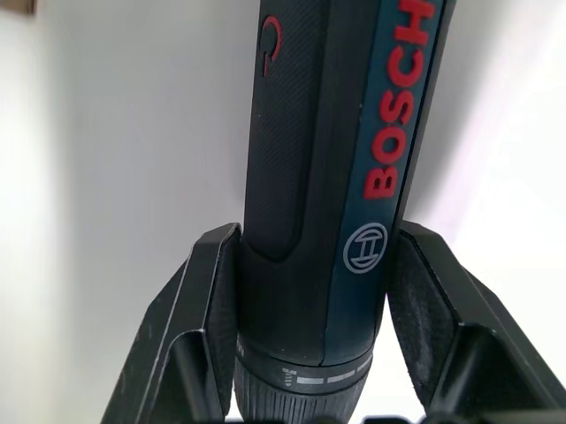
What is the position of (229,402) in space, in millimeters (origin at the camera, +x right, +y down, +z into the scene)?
(-12, 43, 76)

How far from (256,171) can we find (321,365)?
1.84 inches

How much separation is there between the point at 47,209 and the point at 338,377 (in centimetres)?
12.0

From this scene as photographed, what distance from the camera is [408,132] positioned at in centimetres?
6.7

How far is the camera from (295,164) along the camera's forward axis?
0.07 meters

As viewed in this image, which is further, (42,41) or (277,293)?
(42,41)

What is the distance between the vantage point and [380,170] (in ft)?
0.22

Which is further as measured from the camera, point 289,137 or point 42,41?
point 42,41

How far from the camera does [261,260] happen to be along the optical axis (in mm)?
77

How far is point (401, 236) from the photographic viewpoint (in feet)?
0.26

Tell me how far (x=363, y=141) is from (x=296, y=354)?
5.0 centimetres

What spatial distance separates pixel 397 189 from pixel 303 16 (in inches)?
1.48

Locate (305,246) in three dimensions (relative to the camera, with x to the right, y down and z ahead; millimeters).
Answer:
(4, 7, 70)

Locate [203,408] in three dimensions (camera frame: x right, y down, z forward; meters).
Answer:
(-0.015, 0.037, 0.064)

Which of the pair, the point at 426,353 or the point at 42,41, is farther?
the point at 42,41

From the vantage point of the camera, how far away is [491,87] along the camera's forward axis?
0.09m

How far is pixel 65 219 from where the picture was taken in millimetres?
128

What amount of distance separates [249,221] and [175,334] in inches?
1.18

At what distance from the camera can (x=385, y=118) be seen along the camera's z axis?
6.3 centimetres

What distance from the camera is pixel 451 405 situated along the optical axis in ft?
0.21
